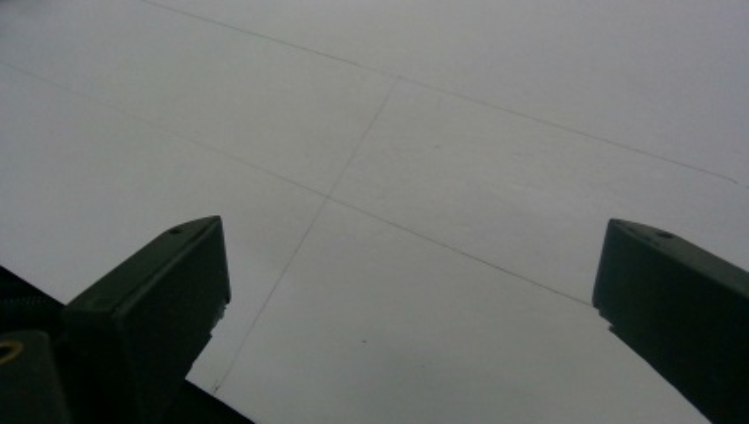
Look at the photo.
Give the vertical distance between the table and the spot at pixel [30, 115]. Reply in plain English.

Measured up from the table, the spot at pixel [30, 115] is at 0.0 centimeters.

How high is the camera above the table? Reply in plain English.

The lens's height over the table is 18.3 centimeters.

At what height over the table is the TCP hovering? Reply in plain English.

The fingertips are 7.7 centimeters off the table.

